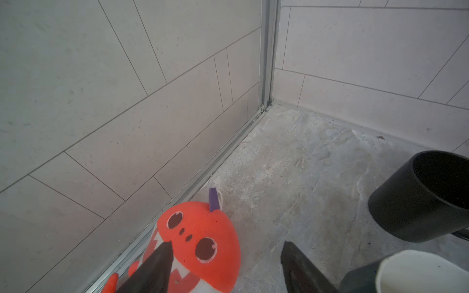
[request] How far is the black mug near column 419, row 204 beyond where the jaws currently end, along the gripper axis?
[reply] 0.086 meters.
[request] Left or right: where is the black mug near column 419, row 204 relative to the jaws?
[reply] Right.
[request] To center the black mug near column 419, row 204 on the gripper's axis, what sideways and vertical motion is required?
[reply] Right: 0.228 meters; down: 0.049 meters.
